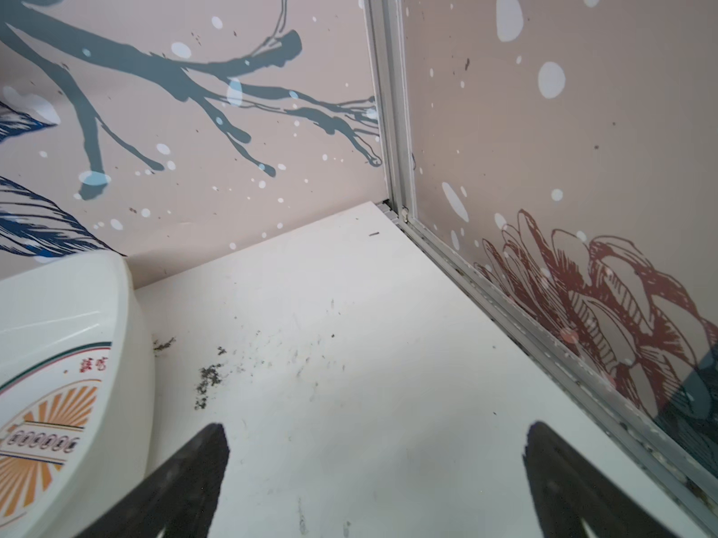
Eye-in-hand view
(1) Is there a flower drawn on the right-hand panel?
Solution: Yes, a reddish-brown one.
(2) For this image, determine the depth of pixel x=374, y=342. I need it in meters.
Solution: It's about 0.310 m away.
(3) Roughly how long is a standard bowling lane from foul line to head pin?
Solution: About 18 m (60 ft).
(4) which is nearer, pixel x=25, y=472 or pixel x=500, y=17
Solution: Pixel x=500, y=17.
(5) Estimate the true distance between the orange sunburst at pixel x=26, y=442 and pixel x=600, y=124. I need it in meters.
Solution: I get 0.528 m.
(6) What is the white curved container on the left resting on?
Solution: It's on the white, scuffed surface.
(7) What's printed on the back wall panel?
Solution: It has blue-grey branches and white spots on a pinkish-beige background.
(8) the orange sunburst at pixel x=26, y=442 vs pixel x=112, y=219, which is further away
Solution: That's pixel x=112, y=219.
